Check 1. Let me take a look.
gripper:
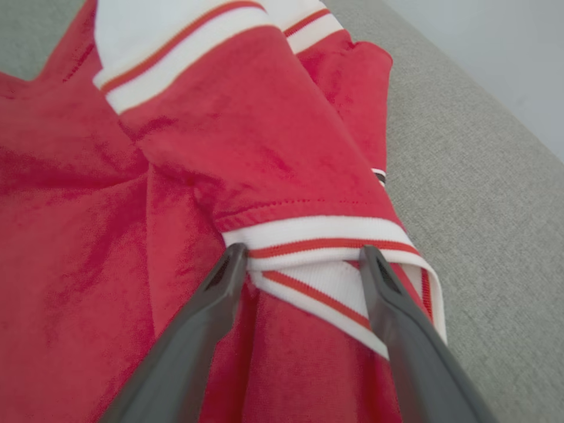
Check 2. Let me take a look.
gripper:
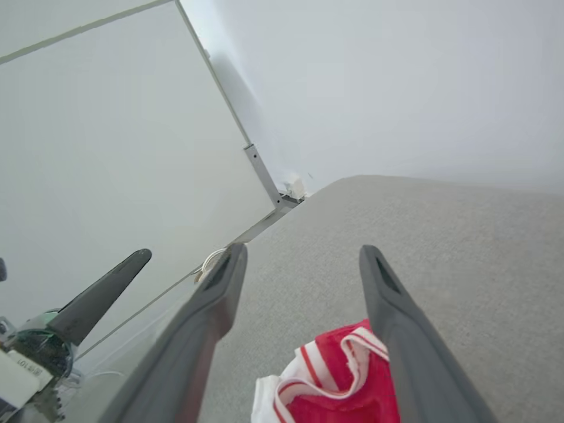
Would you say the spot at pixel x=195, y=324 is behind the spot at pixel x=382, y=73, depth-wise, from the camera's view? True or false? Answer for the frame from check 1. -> False
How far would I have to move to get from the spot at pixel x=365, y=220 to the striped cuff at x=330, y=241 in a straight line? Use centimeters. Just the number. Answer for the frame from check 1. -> 1.7
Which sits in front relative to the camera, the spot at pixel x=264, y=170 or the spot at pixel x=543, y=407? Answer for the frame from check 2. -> spot at pixel x=543, y=407
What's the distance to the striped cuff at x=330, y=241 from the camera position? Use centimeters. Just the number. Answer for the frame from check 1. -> 10.7
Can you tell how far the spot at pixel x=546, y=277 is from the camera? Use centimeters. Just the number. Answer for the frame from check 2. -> 20.4
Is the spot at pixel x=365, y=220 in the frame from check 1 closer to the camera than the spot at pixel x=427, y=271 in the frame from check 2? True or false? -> True
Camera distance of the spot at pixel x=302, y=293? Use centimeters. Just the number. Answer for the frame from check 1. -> 10.4
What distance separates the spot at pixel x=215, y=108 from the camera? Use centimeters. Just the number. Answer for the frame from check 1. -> 11.4
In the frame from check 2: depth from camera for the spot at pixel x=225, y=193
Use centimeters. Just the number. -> 115.2
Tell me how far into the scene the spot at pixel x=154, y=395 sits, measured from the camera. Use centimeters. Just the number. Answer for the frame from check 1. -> 5.7
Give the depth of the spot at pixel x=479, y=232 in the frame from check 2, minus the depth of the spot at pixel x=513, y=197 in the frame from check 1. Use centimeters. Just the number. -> 11.6
